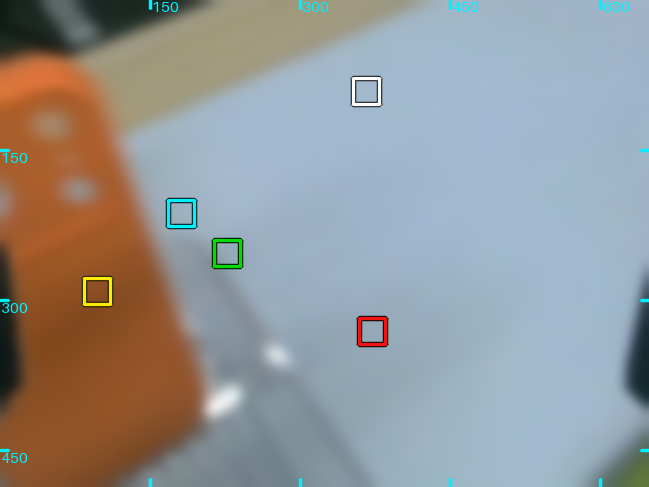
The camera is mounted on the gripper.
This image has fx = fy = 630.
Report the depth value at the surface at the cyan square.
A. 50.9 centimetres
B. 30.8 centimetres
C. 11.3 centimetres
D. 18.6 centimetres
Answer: B. 30.8 centimetres
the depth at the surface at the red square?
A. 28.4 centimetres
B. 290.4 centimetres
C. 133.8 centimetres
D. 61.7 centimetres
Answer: A. 28.4 centimetres
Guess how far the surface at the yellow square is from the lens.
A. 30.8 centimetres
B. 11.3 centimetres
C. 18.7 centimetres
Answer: C. 18.7 centimetres
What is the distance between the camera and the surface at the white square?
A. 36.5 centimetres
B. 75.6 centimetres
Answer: A. 36.5 centimetres
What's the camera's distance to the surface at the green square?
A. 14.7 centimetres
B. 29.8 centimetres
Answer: B. 29.8 centimetres
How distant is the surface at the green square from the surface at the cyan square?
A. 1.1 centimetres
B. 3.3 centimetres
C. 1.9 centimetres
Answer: B. 3.3 centimetres
